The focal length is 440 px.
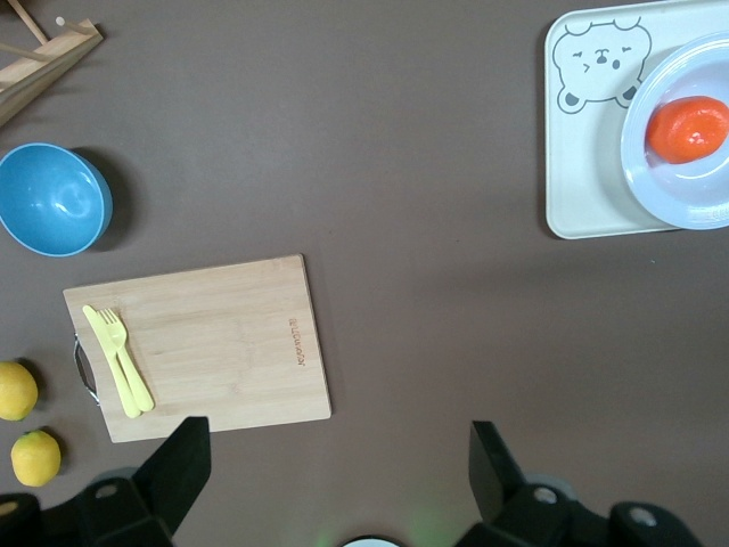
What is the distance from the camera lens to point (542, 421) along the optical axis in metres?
0.640

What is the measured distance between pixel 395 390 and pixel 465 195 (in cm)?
28.8

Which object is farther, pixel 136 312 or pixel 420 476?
pixel 420 476

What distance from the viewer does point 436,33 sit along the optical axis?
1.719 feet

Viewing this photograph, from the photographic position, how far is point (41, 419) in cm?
65.5

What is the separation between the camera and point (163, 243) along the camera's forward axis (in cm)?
58.9

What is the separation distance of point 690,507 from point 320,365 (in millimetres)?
605

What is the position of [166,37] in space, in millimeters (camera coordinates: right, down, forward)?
(-244, -292, 530)

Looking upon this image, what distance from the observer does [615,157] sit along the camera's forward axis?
553 millimetres

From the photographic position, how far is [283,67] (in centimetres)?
53.6

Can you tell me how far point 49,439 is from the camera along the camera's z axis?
0.647 meters

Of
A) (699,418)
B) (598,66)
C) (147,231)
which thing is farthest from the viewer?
(699,418)

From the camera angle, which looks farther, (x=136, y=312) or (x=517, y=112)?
(x=136, y=312)

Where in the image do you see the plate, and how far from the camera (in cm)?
[684,205], 56.2 cm

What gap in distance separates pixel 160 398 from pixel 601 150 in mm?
682

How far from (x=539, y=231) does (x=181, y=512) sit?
0.542 m

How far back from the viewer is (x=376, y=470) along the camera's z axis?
66.4 centimetres

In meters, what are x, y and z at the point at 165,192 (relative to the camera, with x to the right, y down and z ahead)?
(-0.264, -0.113, 0.573)
